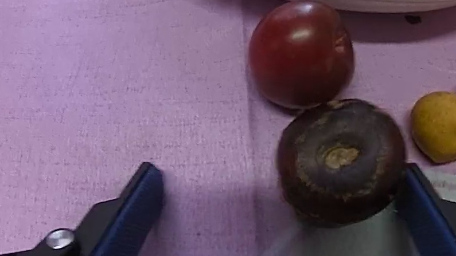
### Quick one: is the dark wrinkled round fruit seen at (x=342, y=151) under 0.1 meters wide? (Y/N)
Y

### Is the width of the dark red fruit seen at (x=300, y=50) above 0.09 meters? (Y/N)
N

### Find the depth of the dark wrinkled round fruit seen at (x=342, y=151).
It's roughly 0.106 meters from the lens.

